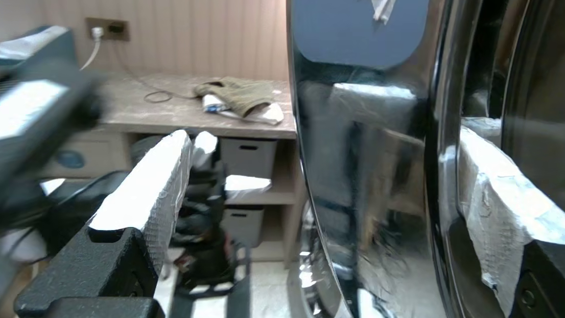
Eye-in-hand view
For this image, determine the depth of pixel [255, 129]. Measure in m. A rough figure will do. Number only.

1.42

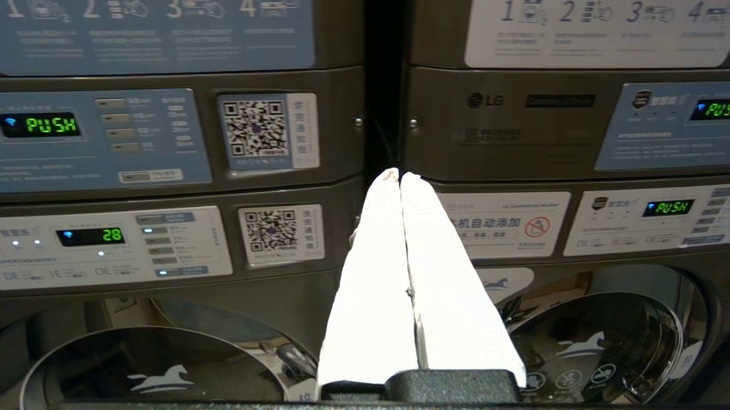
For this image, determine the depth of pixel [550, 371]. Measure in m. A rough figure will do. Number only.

0.69

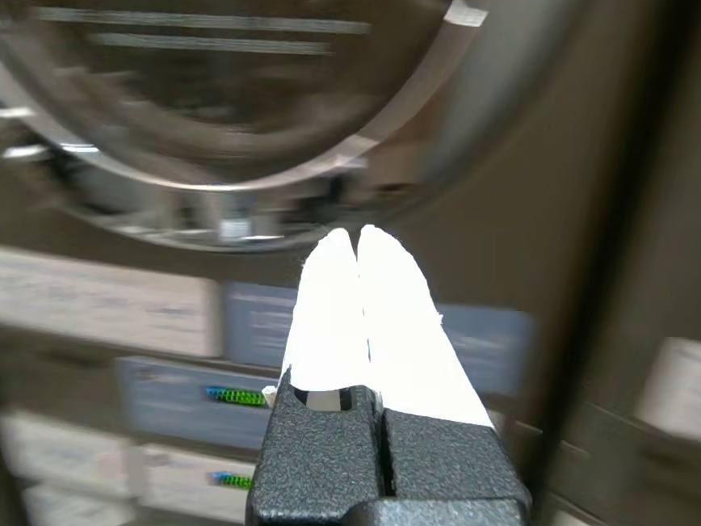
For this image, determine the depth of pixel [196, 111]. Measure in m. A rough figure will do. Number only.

0.48

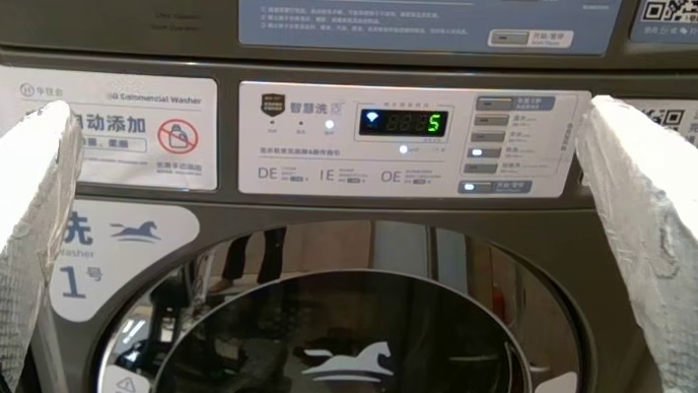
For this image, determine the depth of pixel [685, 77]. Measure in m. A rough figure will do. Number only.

0.54

